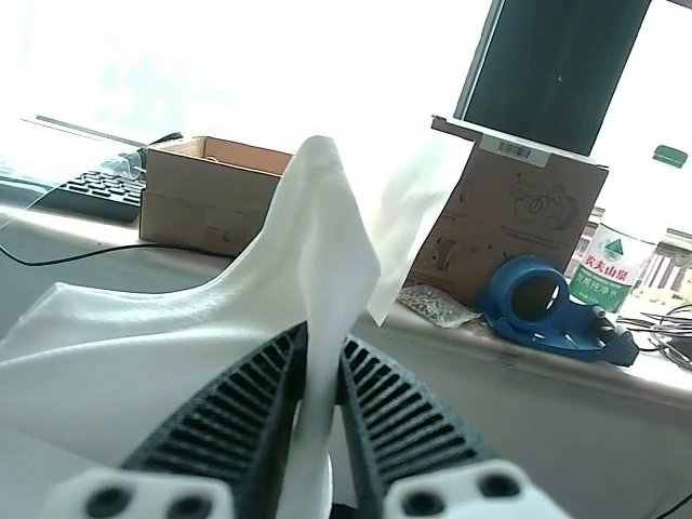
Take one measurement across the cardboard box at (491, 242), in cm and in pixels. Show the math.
Physical span ~ 16.6 cm
Edges: (474, 305), (522, 139)
Span in pixels = sqrt((522 - 474)**2 + (305 - 139)**2) = 173 px
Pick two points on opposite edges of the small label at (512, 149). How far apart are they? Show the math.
Physical span ~ 6.3 cm
Edges: (482, 141), (547, 160)
Span in pixels = sqrt((547 - 482)**2 + (160 - 141)**2) = 68 px
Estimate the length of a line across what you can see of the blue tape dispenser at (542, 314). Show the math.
Physical span ~ 12.5 cm
Edges: (493, 274), (599, 360)
Span in pixels = sqrt((599 - 493)**2 + (360 - 274)**2) = 136 px
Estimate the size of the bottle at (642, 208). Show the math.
Physical span ~ 17.1 cm
Edges: (594, 303), (673, 148)
Span in pixels = sqrt((673 - 594)**2 + (303 - 148)**2) = 174 px
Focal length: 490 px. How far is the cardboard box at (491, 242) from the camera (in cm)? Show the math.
Depth = focal length * physical span / span in pixels = 490 * 16.6 / 173 = 47.0 cm
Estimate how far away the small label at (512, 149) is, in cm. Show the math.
Depth = focal length * physical span / span in pixels = 490 * 6.3 / 68 = 45.4 cm
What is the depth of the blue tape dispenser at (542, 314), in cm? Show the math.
Depth = focal length * physical span / span in pixels = 490 * 12.5 / 136 = 45.0 cm
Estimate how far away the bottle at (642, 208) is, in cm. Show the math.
Depth = focal length * physical span / span in pixels = 490 * 17.1 / 174 = 48.2 cm
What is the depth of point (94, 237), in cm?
44.1
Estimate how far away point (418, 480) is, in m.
0.078
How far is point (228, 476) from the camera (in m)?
0.081
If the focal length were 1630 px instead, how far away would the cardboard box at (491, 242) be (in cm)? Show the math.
Depth = focal length * physical span / span in pixels = 1630 * 16.6 / 173 = 156.4 cm
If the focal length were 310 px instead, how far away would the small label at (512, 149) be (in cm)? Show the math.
Depth = focal length * physical span / span in pixels = 310 * 6.3 / 68 = 28.7 cm
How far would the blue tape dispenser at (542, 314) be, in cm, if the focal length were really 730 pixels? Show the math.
Depth = focal length * physical span / span in pixels = 730 * 12.5 / 136 = 67.1 cm
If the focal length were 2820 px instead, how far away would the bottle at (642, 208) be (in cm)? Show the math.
Depth = focal length * physical span / span in pixels = 2820 * 17.1 / 174 = 277.1 cm
